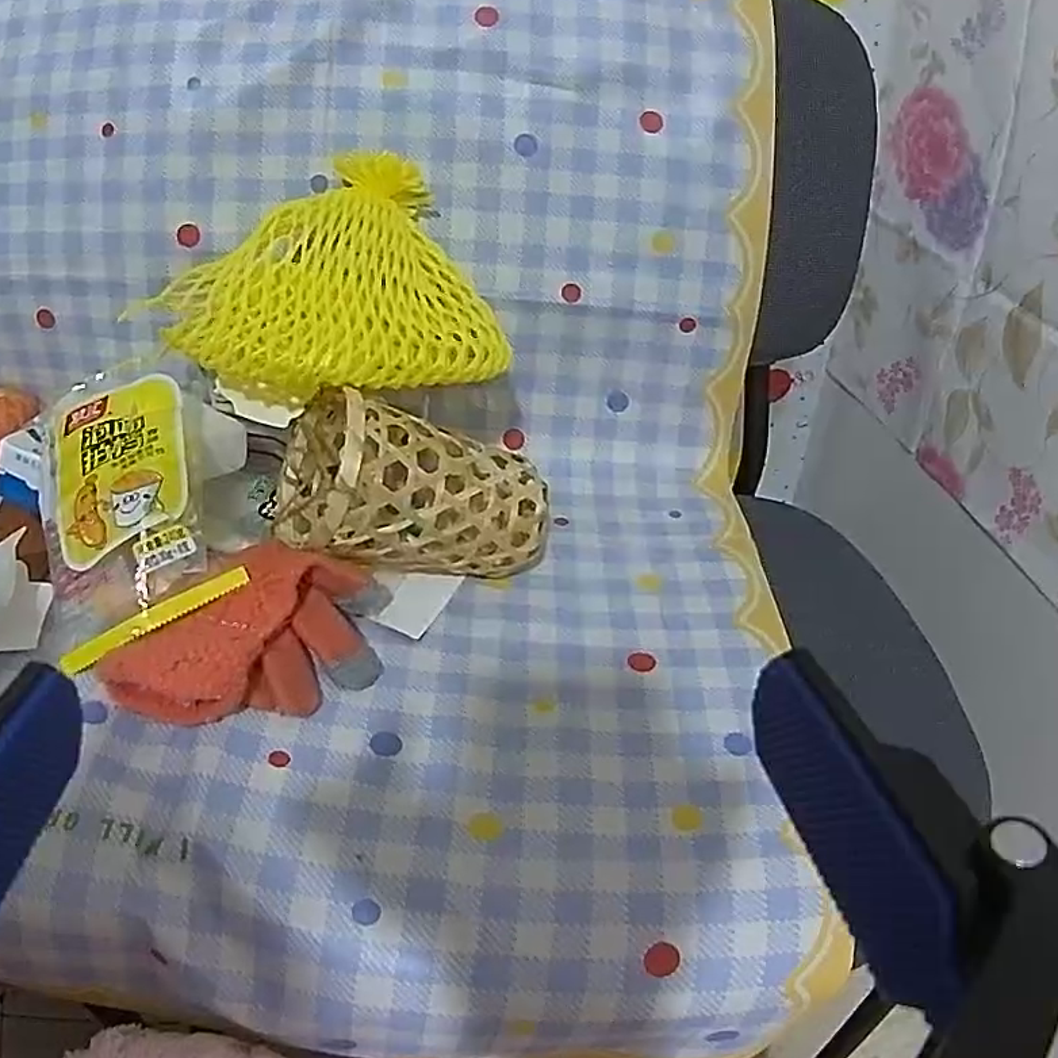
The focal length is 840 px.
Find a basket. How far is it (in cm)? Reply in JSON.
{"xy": [388, 489], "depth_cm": 40.2}
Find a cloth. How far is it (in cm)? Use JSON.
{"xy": [532, 843], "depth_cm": 32.4}
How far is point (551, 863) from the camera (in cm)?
31.5
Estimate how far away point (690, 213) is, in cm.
50.4
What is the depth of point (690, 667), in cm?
41.2
